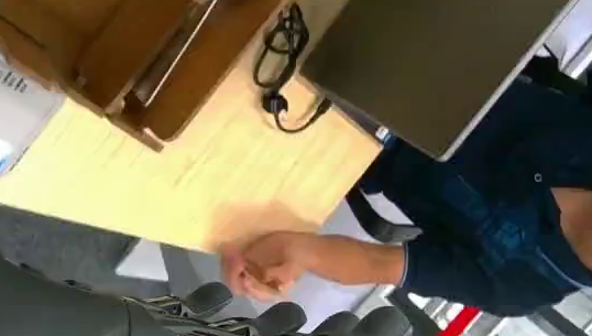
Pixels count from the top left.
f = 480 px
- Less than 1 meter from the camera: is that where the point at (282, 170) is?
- Yes.
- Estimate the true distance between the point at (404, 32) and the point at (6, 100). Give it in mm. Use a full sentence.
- The distance from the point at (404, 32) to the point at (6, 100) is 272 millimeters.
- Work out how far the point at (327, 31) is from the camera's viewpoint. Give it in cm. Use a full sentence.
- The depth of the point at (327, 31) is 45.8 centimeters.
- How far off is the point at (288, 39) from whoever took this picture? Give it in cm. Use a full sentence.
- From where the picture was taken, the point at (288, 39) is about 44.6 centimeters away.
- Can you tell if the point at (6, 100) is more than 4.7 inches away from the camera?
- Yes.
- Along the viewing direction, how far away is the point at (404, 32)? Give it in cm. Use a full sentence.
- Measured from the camera, the point at (404, 32) is 35.7 centimeters away.
